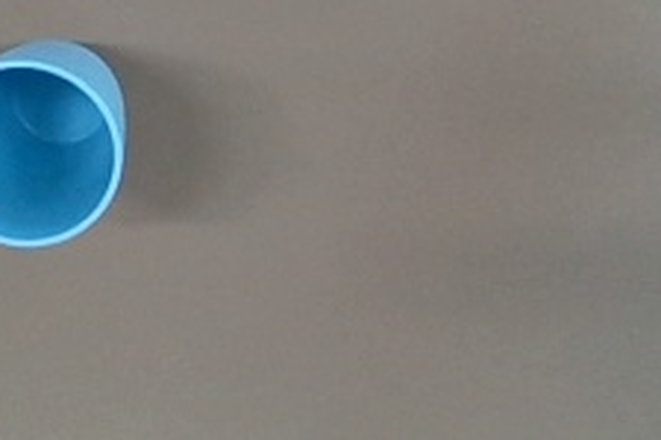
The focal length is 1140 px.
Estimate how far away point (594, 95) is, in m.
0.560
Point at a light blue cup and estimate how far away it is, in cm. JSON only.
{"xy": [27, 127], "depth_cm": 56.2}
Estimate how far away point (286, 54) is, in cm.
55.6
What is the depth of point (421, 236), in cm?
57.8
